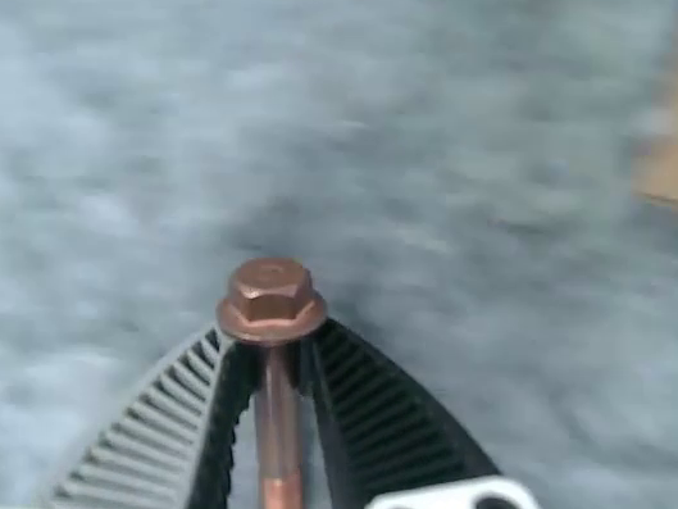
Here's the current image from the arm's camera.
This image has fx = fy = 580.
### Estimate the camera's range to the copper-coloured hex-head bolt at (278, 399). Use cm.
Close to 11.6 cm.

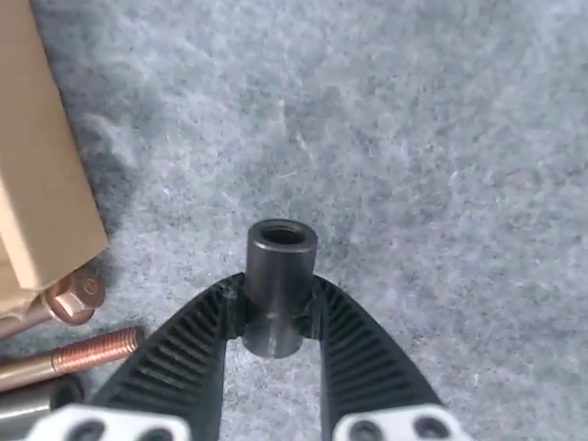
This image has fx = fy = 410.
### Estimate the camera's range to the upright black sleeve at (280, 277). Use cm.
Close to 10.7 cm.

